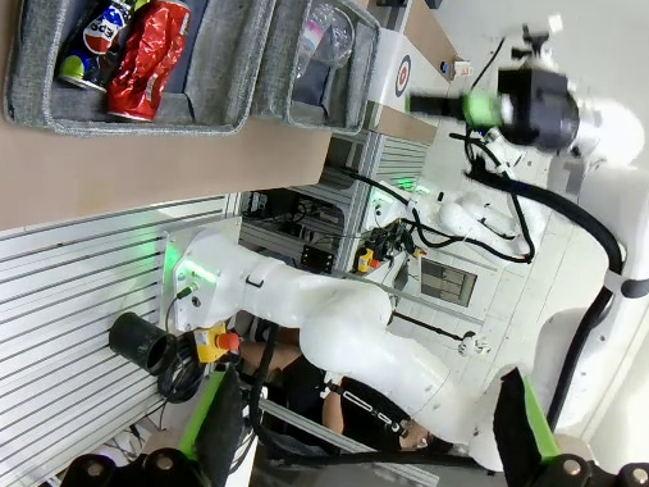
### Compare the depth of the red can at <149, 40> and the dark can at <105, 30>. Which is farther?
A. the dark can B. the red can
B

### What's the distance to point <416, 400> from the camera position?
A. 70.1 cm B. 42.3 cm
A

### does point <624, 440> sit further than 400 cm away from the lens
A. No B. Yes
A

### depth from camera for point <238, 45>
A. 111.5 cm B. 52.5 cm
B

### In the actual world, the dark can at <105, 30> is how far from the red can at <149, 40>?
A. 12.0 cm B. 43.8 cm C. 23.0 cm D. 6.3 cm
D

